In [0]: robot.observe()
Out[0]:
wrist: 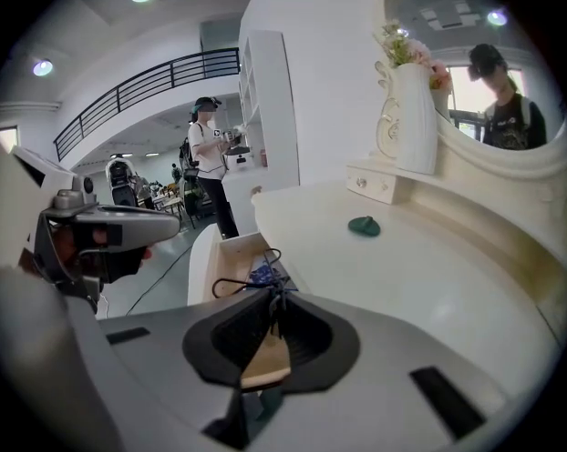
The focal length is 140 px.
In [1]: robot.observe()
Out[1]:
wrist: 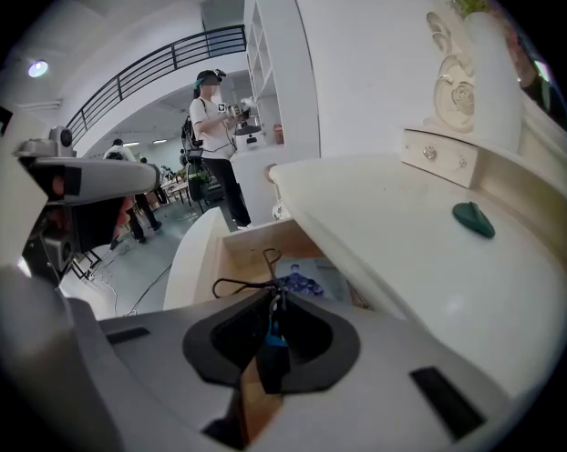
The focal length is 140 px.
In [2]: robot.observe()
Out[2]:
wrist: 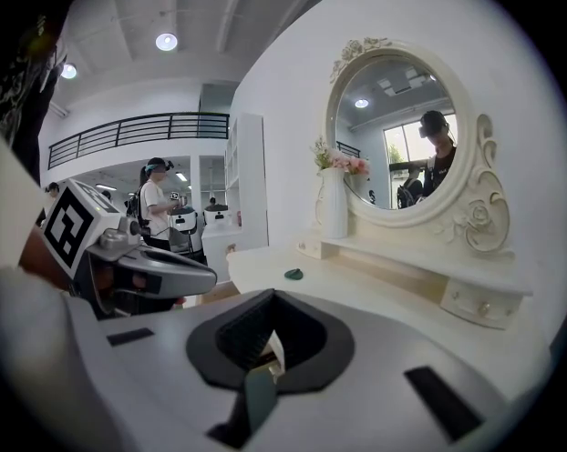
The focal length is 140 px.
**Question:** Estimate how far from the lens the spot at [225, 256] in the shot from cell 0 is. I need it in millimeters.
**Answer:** 364

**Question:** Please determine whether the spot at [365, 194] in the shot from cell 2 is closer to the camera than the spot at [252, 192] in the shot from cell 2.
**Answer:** Yes

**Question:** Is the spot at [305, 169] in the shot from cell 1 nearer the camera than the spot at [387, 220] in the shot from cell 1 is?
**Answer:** No

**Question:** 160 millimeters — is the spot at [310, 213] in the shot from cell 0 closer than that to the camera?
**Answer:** No

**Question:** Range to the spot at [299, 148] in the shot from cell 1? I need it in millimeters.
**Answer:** 826

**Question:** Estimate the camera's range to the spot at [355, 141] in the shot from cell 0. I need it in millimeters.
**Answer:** 466

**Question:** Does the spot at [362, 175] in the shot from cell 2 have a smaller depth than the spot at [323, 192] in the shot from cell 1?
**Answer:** No

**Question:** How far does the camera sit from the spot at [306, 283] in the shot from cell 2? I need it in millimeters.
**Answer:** 353

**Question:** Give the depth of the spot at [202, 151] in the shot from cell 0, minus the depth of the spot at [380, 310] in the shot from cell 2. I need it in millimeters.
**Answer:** 814

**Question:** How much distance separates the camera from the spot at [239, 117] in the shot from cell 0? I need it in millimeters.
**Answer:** 2682

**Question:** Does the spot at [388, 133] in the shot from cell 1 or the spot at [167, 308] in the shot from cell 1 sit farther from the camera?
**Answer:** spot at [388, 133] in the shot from cell 1

